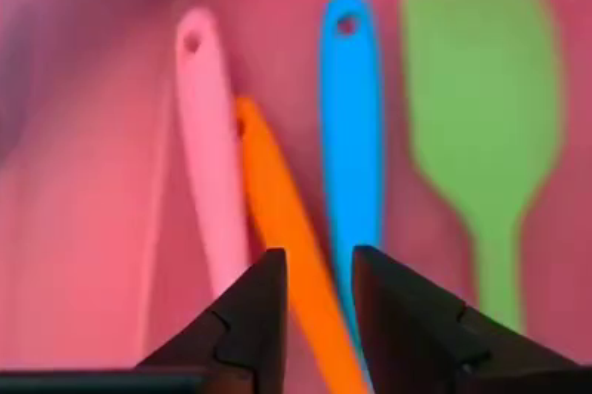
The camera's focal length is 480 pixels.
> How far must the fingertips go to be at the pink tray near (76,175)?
3.6 in
